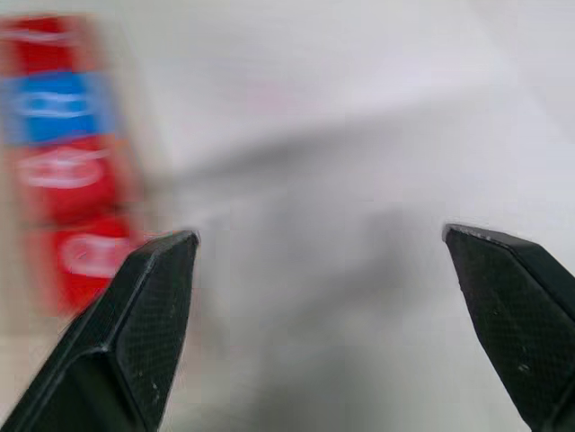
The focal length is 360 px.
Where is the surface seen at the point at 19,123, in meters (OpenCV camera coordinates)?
(-0.106, -0.037, 0.141)

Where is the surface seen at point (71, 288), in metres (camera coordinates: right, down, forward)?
(-0.075, 0.026, 0.124)

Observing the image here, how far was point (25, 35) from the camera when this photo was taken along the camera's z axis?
0.516 feet

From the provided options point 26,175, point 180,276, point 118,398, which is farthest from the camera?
point 26,175

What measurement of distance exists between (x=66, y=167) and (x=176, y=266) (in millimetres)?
86

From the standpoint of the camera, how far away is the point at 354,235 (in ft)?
0.532

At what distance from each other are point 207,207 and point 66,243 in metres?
0.056

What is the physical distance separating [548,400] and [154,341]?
75 millimetres

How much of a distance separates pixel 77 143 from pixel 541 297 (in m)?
0.159

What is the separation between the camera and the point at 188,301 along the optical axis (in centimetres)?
9.4

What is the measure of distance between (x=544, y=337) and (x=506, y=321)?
0.010 m

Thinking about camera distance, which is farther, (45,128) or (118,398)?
(45,128)

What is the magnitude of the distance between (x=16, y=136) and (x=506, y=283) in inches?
6.82

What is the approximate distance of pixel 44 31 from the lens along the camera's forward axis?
16.1 centimetres

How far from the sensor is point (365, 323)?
14.3cm

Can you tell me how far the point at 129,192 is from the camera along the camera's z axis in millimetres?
145

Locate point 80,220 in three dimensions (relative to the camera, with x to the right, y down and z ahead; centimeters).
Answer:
(-7.6, 0.2, 13.3)

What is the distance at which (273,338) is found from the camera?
0.452ft

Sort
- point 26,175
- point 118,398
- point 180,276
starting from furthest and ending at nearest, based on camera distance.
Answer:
1. point 26,175
2. point 180,276
3. point 118,398

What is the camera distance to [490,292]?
8.0cm

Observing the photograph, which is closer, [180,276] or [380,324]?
[180,276]

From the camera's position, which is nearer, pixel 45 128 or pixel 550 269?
pixel 550 269

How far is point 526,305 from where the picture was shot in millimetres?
69
